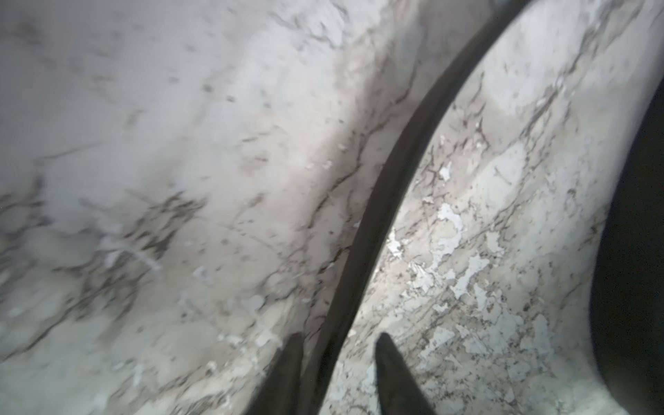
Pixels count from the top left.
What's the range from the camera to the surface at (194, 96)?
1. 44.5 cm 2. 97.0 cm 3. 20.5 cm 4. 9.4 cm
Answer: 4.
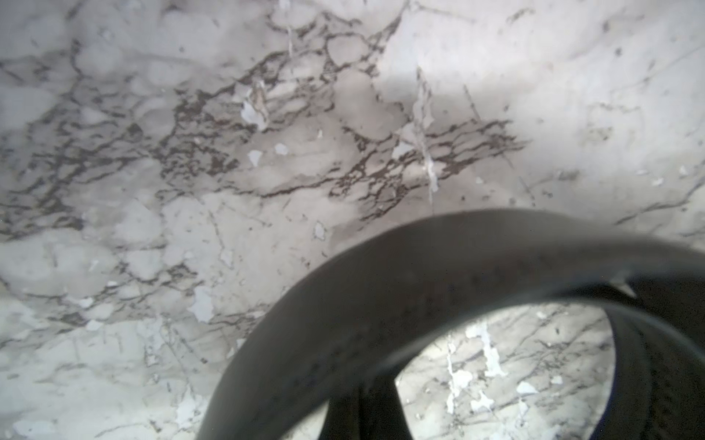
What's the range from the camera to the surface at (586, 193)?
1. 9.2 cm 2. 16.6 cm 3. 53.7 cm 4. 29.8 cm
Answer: 1.
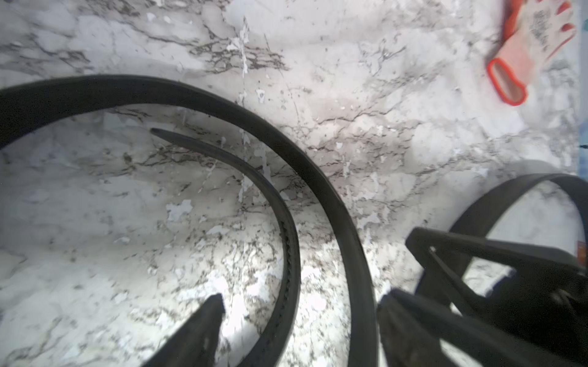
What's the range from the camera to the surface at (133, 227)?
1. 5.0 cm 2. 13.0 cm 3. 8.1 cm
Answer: 2.
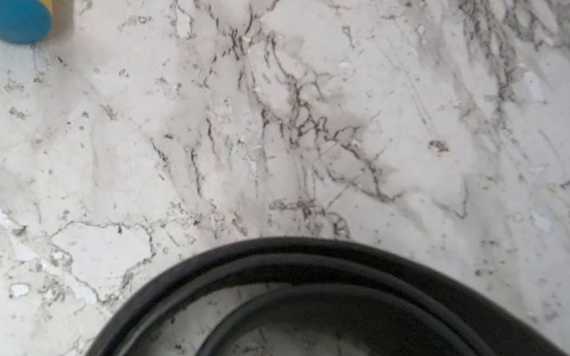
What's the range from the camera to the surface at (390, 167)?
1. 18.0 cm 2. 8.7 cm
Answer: 1.
